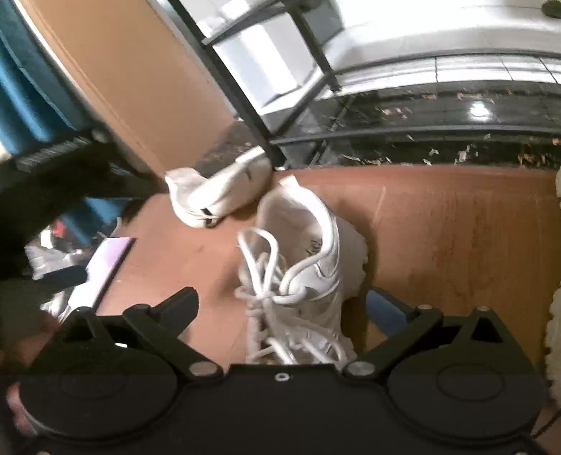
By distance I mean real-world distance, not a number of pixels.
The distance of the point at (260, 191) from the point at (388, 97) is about 32.1 cm.
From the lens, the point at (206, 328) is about 31.6 cm away.
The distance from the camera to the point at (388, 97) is 46.2 cm.
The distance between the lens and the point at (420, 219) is 26.1 cm.
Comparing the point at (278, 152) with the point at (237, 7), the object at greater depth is the point at (237, 7).
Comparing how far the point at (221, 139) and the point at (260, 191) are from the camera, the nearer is the point at (260, 191).
